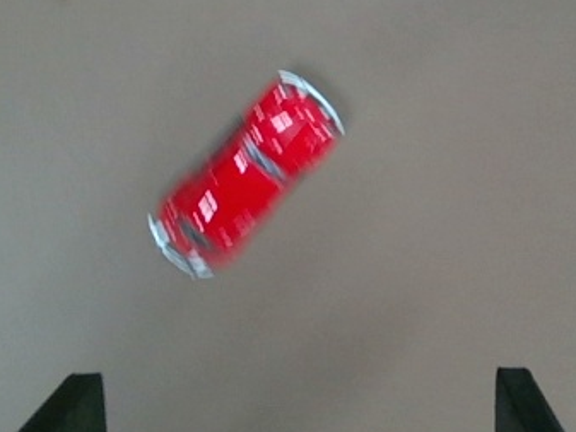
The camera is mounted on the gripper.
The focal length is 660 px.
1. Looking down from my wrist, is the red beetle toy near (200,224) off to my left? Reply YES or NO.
YES
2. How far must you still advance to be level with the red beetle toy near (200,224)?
18.4cm along the approach axis.
